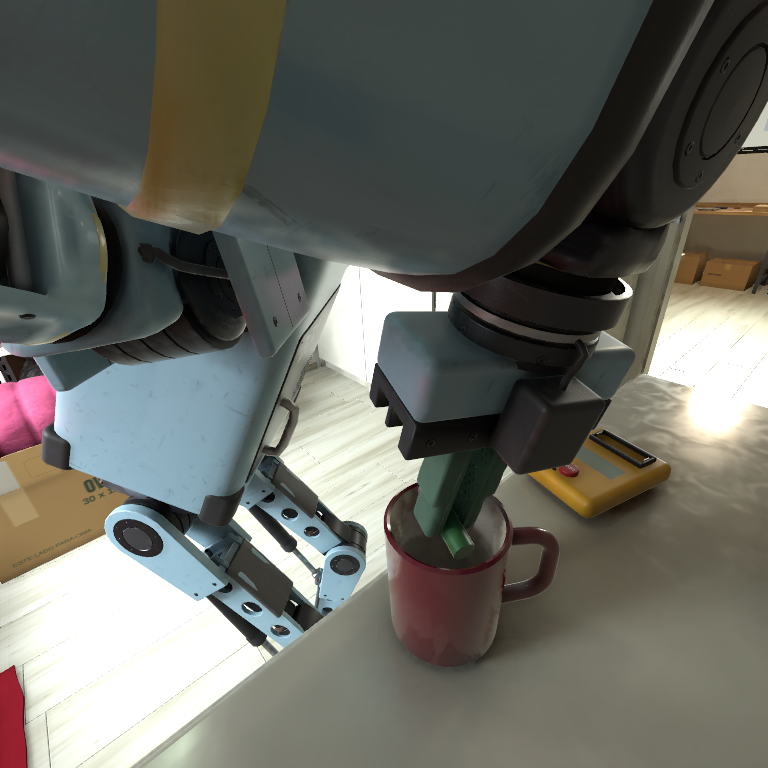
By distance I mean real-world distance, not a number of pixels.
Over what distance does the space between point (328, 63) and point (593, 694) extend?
13.13 inches

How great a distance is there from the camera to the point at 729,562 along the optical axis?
326mm

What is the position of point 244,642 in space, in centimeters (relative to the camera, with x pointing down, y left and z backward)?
(76.6, 41.3, -119.3)

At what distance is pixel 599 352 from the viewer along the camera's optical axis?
17.7 centimetres

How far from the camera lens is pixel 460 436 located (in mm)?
171

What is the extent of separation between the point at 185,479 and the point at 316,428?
5.679 feet

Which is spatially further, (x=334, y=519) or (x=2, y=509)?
(x=2, y=509)

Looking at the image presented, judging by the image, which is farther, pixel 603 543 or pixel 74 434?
pixel 74 434

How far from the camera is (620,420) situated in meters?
0.52

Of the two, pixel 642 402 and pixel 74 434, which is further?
pixel 642 402

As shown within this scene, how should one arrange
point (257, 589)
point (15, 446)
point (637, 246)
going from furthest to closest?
1. point (15, 446)
2. point (257, 589)
3. point (637, 246)

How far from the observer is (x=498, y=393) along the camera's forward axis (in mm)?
162

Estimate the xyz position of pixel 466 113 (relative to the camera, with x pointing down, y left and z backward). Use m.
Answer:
(-0.030, -0.009, -0.045)

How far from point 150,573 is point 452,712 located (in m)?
1.54

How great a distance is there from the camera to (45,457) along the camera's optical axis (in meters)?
0.49

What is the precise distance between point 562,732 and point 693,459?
33.9cm

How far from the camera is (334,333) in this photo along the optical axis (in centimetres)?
262.9

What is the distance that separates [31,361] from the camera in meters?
1.69

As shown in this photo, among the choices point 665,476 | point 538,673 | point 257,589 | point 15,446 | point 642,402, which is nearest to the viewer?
point 538,673

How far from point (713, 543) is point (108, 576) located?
68.32 inches

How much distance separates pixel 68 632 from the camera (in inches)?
48.89

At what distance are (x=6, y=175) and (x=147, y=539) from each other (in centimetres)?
55.7

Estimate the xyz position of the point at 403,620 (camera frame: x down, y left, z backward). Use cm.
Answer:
(15.3, -1.3, -26.0)
